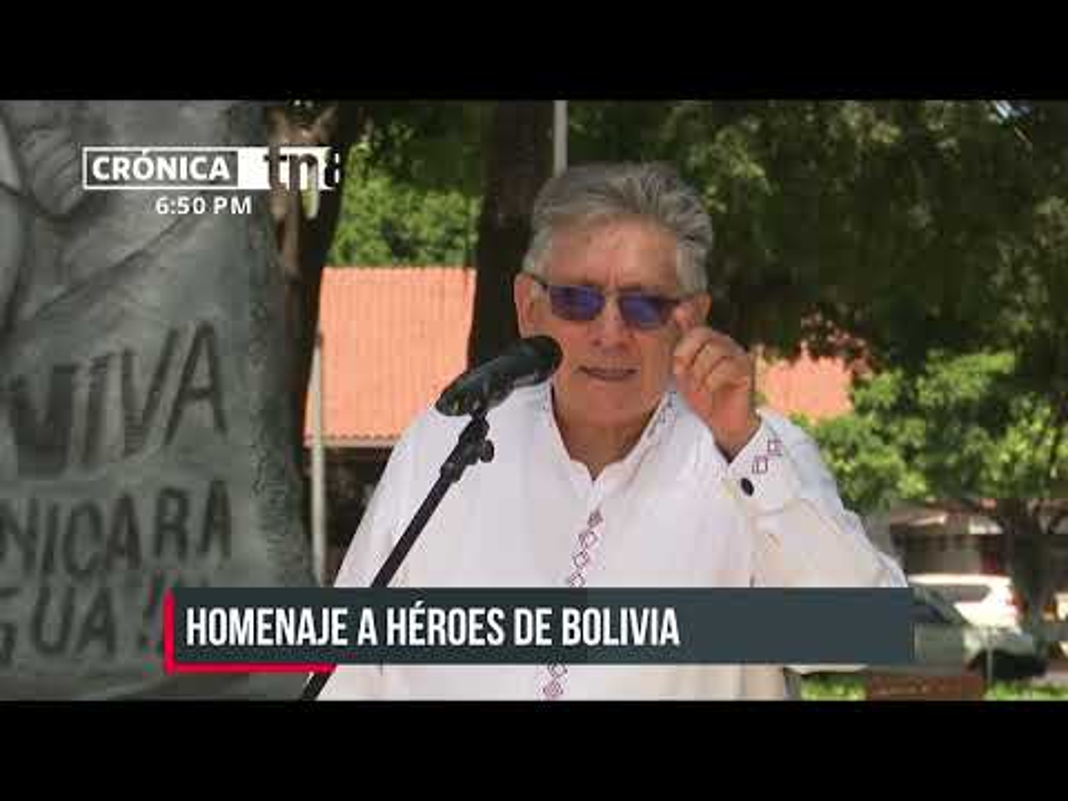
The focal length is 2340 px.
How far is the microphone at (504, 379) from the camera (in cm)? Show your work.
Edges: (438, 412), (557, 343)
Actual size across the view ≈ 32.1 cm
Size in pixels = √((557 - 438)² + (412 - 343)²) = 138 px
Distance from the camera = focal length · actual size / size in pixels = 2340 · 32.1 / 138 = 544.3 cm
